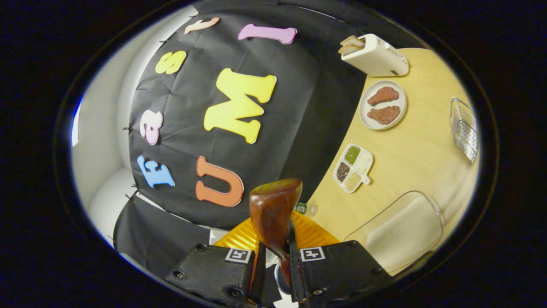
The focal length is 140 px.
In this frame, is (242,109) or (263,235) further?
(242,109)

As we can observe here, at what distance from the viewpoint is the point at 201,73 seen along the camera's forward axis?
0.511 meters

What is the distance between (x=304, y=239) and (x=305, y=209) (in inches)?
23.62

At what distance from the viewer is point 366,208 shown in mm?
322

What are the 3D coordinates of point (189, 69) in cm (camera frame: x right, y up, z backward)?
(-47.7, 55.3, -48.6)

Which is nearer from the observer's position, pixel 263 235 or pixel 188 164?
pixel 263 235

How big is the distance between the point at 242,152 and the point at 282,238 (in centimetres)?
60.2

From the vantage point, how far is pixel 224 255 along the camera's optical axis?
5.6 cm

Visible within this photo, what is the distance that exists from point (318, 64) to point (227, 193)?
87.7 cm

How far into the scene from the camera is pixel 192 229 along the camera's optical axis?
0.729m

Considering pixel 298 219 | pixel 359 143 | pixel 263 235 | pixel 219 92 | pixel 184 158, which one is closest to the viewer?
pixel 263 235

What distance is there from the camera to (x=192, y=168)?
0.665 meters

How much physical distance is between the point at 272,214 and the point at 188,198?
866 millimetres

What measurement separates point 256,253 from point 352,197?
447 millimetres

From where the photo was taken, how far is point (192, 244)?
2.397ft

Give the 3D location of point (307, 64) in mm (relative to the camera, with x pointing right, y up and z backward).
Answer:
(146, 484, -482)

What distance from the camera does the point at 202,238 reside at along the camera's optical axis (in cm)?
72.9

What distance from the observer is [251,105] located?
1.921ft

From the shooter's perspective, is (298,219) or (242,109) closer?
(298,219)

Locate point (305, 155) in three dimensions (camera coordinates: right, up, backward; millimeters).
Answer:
(141, 12, -634)

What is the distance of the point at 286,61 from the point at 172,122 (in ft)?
2.287

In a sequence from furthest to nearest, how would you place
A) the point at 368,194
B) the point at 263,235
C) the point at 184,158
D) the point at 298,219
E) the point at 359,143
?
the point at 184,158 > the point at 359,143 > the point at 368,194 > the point at 298,219 > the point at 263,235

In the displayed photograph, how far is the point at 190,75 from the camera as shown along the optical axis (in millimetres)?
506
